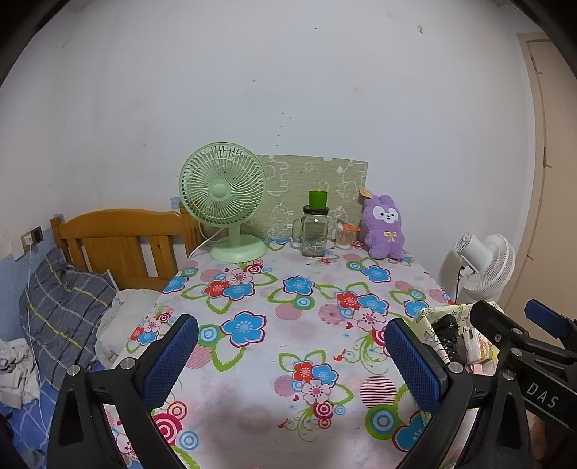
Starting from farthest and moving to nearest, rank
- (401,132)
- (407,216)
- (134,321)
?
1. (407,216)
2. (401,132)
3. (134,321)

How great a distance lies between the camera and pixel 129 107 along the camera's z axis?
1.923ft

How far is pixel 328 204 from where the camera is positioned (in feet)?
2.445

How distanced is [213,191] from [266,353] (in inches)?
14.09

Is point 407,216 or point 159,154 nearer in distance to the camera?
point 159,154

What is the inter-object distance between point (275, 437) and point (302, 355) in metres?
0.146

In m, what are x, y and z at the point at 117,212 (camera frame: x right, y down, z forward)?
(-0.667, -0.102, 0.691)

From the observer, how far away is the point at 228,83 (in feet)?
1.951

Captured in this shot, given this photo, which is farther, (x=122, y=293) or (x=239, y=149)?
(x=122, y=293)

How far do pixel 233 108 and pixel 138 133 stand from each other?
0.374 meters

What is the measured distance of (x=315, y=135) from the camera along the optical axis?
2.181ft

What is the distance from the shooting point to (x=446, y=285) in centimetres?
86.4

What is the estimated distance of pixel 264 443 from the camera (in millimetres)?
176

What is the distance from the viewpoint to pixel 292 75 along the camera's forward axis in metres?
0.592

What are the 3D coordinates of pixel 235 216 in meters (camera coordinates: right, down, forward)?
(-0.129, -0.045, 0.541)

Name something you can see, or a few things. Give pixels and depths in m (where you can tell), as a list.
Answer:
- flowered table (272, 300): 0.456 m
- grey pillow (65, 310)
- small jar (345, 234): 0.691 m
- green desk fan (224, 201): 0.504 m
- pale yellow patterned box (432, 316): 0.271 m
- purple plush bunny (384, 227): 0.642 m

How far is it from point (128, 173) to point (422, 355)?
0.945 meters

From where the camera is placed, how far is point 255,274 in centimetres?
55.1
